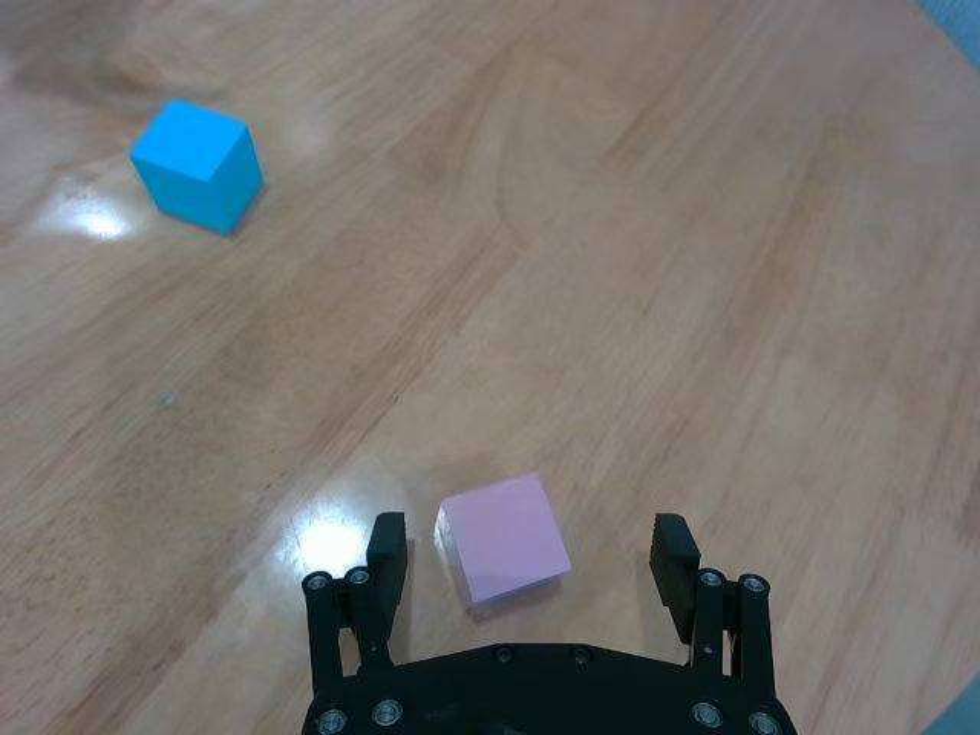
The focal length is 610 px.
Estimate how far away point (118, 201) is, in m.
0.23
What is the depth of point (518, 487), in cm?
17.6
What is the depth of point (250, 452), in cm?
20.0
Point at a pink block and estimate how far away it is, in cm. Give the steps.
Pixel: (504, 539)
Opposite edges: (479, 487), (518, 592)
Size in the image = √((518 − 479)² + (592 − 487)²) = 112 px
Real size ≈ 3.0 cm
Depth = focal length × real size ÷ size in the image = 610 × 3.0 ÷ 112 = 16.3 cm
